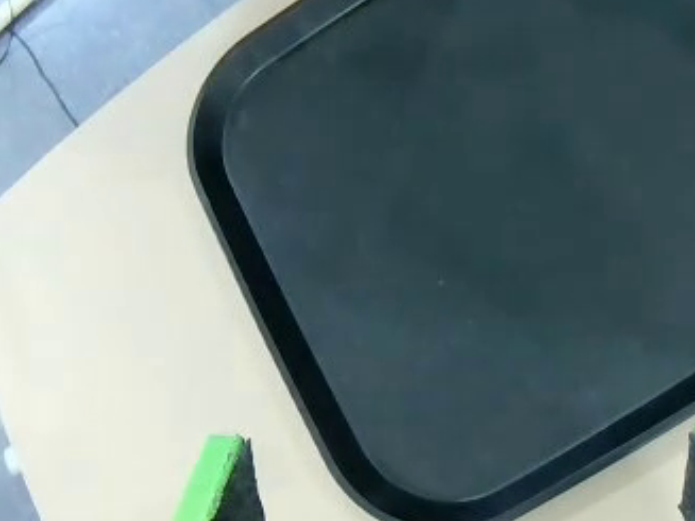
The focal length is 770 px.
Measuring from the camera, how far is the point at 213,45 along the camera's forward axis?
41.5cm

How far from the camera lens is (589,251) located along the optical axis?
32.1 cm

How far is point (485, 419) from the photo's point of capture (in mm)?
325

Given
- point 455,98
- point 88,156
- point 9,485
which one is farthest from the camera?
point 9,485

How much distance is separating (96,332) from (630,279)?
0.914 feet

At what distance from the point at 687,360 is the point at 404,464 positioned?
0.131 meters

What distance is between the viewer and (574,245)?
324 mm

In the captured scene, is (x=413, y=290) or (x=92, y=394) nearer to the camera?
(x=413, y=290)

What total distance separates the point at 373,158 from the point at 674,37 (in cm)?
15.4

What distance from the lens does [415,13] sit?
0.371m

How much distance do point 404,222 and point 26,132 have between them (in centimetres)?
156.3

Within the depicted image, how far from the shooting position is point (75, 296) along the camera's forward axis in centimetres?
42.0

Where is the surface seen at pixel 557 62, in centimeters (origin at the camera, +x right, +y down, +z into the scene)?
(9.6, -9.2, 34.0)

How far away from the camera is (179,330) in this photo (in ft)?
1.279

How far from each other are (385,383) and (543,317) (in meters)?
0.076

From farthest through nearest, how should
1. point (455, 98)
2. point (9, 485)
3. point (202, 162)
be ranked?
point (9, 485) → point (202, 162) → point (455, 98)

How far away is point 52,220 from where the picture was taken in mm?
436

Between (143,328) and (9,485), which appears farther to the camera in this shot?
(9,485)

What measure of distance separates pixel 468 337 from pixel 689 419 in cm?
10.3

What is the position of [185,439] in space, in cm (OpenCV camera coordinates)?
(-8.3, 9.0, 37.8)

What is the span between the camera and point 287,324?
36.2 cm

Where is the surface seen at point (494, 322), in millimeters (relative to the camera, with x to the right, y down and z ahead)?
(63, 27, 331)
